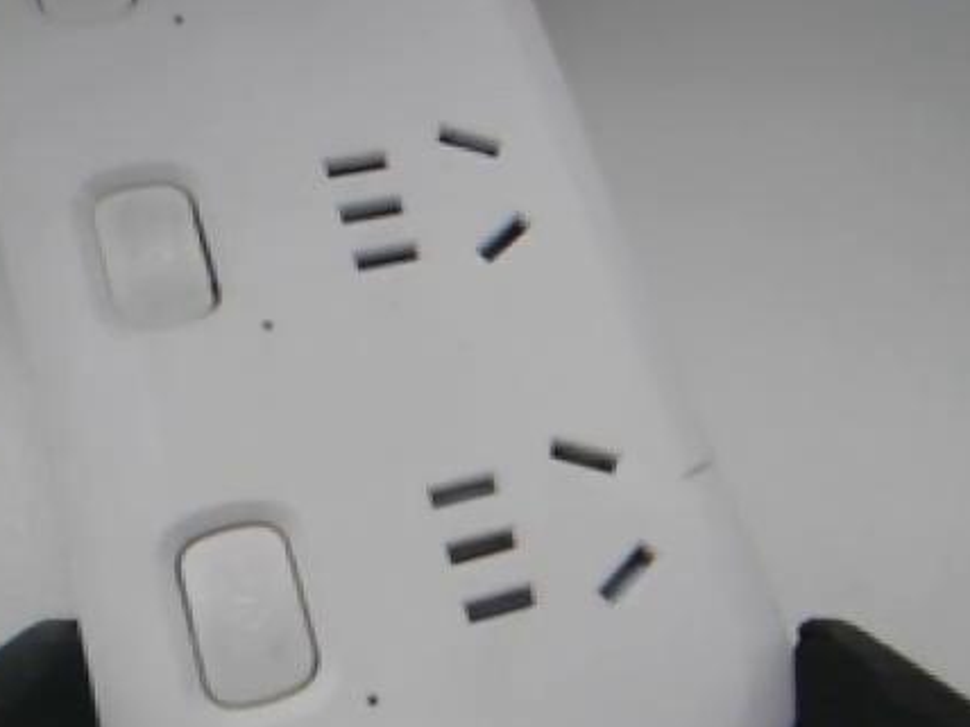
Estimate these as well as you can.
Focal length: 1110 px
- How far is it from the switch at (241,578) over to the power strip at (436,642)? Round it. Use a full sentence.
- A straight line from the switch at (241,578) to the power strip at (436,642) would be 0.02 meters long.
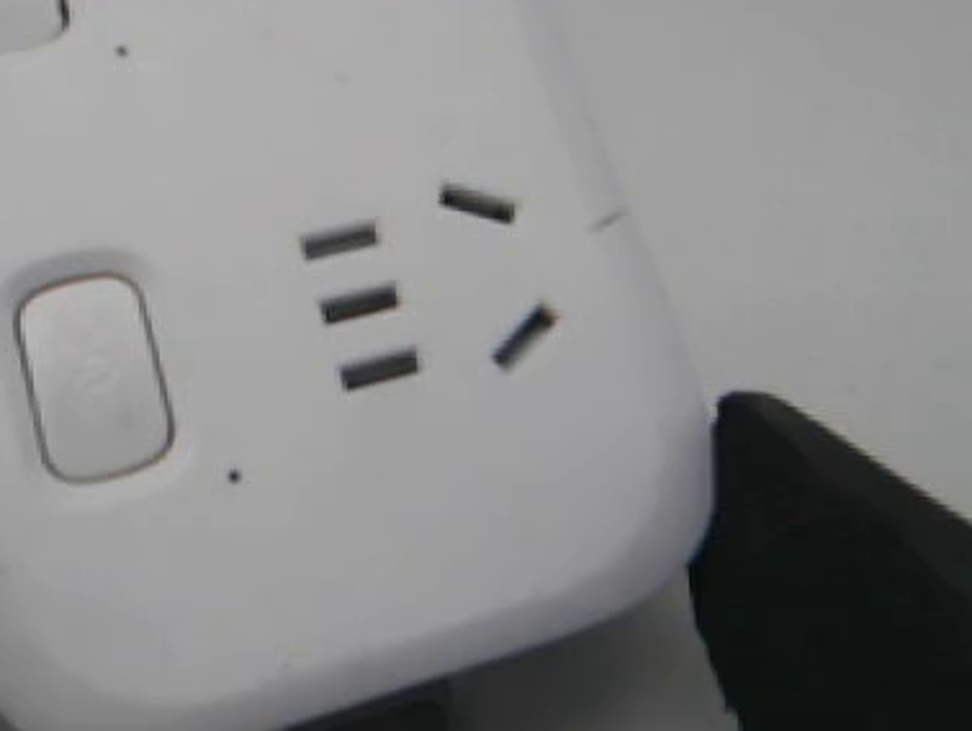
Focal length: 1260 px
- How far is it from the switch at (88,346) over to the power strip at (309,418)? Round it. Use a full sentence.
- A straight line from the switch at (88,346) to the power strip at (309,418) would be 0.02 meters long.
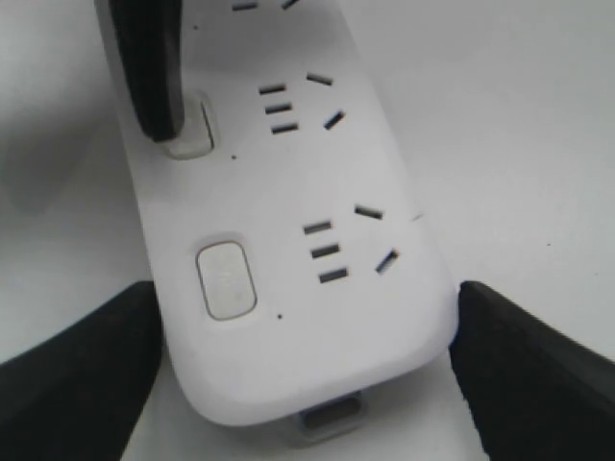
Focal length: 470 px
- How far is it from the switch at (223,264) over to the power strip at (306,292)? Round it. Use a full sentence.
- A straight line from the switch at (223,264) to the power strip at (306,292) would be 0.02 meters long.
